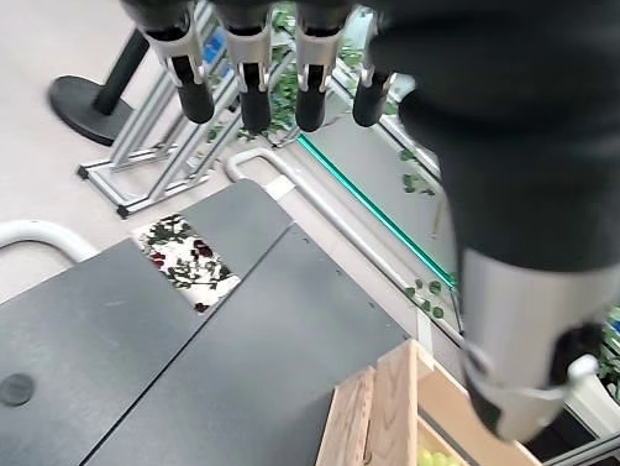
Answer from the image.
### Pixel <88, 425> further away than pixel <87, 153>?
No.

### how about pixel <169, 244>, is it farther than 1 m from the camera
No.

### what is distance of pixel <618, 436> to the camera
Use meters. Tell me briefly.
I'd say 0.803 m.

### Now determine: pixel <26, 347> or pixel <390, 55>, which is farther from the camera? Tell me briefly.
Pixel <26, 347> sits farther back.

